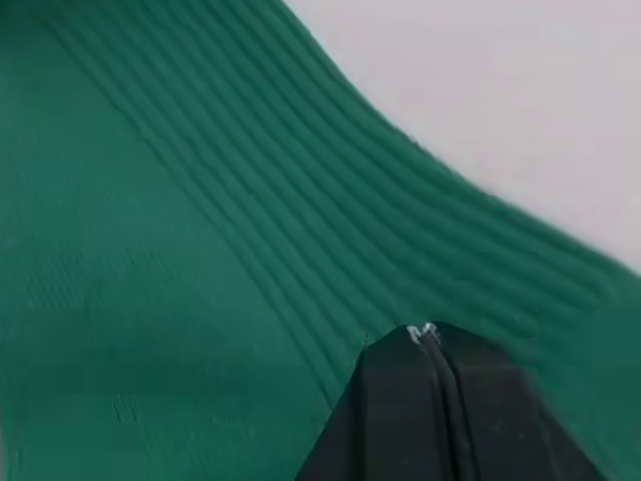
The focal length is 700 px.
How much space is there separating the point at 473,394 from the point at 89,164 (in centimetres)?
8.2

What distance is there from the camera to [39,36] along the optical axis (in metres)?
0.143

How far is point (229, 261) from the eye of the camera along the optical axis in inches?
4.27

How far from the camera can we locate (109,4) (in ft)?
0.479

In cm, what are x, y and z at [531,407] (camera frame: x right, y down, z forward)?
(2.1, 1.7, 6.7)

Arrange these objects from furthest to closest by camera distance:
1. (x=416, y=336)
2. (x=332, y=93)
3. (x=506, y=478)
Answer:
(x=332, y=93)
(x=416, y=336)
(x=506, y=478)

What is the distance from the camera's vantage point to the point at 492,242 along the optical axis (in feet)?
0.337

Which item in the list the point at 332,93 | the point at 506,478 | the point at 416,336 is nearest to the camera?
the point at 506,478

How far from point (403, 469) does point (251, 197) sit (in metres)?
0.064

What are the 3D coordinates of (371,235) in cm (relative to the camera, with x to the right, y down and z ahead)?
(0.8, -0.1, 10.8)

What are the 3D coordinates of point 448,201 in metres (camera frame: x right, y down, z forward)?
(0.020, -0.006, 0.108)

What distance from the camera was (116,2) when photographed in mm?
146

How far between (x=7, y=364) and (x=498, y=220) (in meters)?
0.075

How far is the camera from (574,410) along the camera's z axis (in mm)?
86

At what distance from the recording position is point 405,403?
2.68 inches

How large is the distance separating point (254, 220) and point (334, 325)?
2.4cm

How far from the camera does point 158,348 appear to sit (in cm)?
9.8

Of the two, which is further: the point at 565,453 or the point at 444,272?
the point at 444,272

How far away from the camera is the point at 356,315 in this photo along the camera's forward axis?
0.329 feet

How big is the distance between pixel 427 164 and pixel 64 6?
8.4 cm

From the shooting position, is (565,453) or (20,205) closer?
(565,453)

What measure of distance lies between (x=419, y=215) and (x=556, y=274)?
0.023 m

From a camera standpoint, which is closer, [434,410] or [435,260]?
[434,410]
